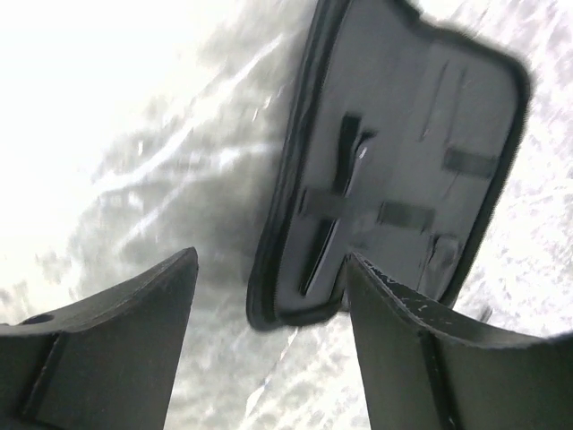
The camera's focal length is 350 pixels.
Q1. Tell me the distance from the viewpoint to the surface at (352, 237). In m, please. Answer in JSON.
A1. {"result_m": 0.237}

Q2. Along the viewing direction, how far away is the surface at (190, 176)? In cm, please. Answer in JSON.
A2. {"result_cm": 19.9}

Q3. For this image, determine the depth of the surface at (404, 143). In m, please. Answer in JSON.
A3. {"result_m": 0.243}

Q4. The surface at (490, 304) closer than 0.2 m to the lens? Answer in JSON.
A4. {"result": false}

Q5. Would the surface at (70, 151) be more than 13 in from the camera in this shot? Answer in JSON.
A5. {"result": false}

